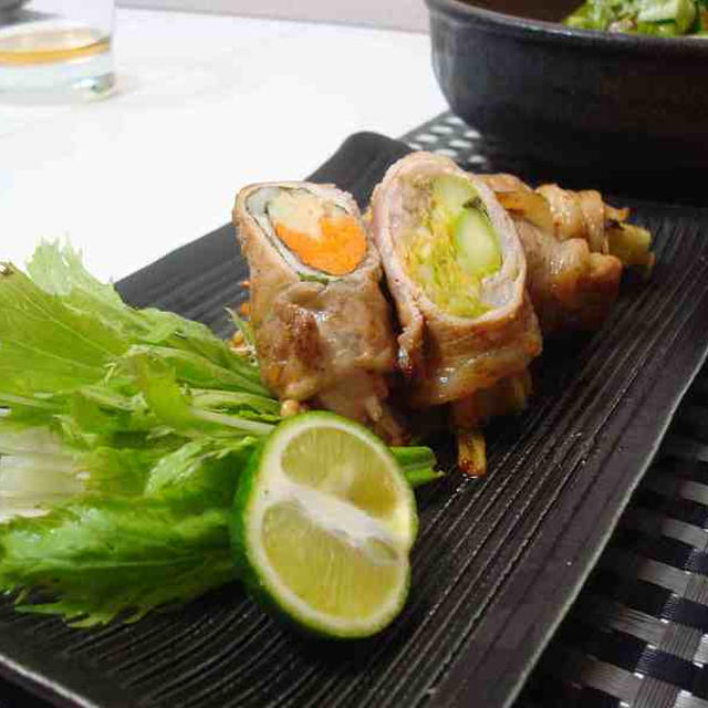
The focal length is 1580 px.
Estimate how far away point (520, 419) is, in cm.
34.3
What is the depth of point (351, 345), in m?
0.321
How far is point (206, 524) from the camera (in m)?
0.288
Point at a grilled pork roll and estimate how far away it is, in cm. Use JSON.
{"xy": [318, 300], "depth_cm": 32.5}
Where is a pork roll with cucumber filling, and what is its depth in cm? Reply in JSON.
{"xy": [455, 292], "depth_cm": 33.8}
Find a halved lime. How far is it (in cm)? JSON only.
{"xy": [326, 526], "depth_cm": 28.1}
